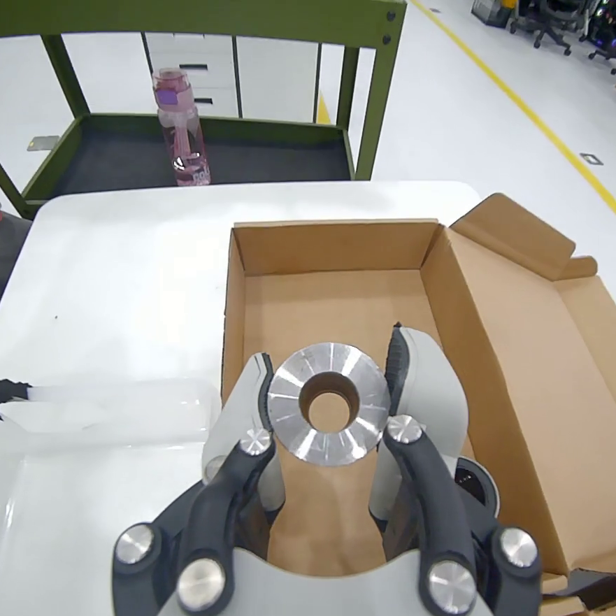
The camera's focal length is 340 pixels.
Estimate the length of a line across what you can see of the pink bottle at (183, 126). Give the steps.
True span: about 7.2 cm
Edges: (163, 131), (199, 123)
Span in pixels = sqrt((199 - 163)^2 + (131 - 123)^2) = 37 px
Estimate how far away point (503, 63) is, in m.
2.49
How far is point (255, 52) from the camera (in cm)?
138.5
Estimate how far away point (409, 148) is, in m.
1.70
